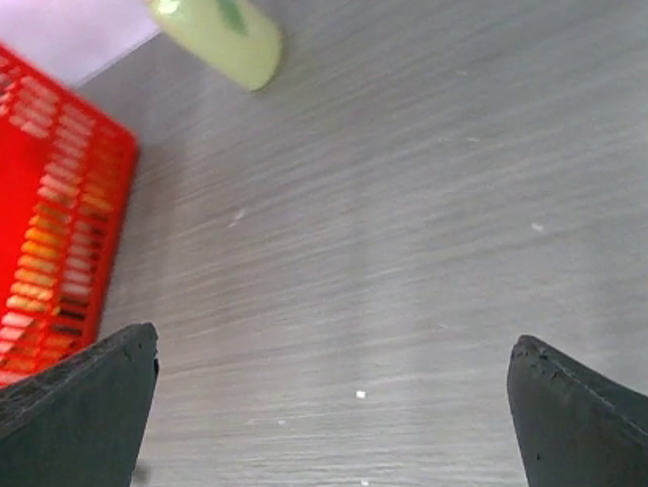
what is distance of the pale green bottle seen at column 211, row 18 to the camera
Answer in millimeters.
~587 millimeters
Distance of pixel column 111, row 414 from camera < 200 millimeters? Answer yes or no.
yes
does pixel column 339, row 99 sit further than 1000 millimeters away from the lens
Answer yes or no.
no
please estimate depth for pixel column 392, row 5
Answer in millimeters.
~563 millimeters
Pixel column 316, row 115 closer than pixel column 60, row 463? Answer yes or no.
no
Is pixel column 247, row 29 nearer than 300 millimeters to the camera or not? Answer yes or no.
no
